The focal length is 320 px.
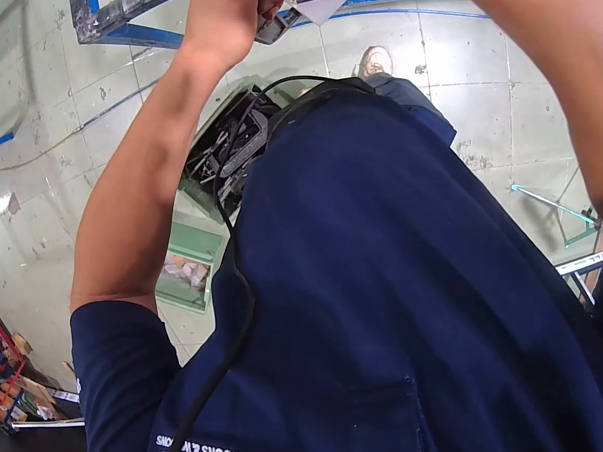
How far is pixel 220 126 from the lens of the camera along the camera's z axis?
113.1cm

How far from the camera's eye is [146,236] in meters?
0.26

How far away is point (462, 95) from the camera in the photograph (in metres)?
1.19

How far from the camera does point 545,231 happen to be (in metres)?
1.45

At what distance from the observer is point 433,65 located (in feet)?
3.74

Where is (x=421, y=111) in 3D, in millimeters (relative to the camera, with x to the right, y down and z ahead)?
(191, -187, 472)

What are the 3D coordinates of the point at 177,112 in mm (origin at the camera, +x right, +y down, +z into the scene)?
(-103, -92, 237)

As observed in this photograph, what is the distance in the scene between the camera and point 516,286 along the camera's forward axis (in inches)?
5.40

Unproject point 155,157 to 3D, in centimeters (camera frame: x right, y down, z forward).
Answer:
(-12.1, -5.6, 24.1)

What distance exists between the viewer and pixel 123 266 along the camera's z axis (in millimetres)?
246

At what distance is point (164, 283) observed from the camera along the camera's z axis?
1520 mm

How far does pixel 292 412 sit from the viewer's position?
133mm
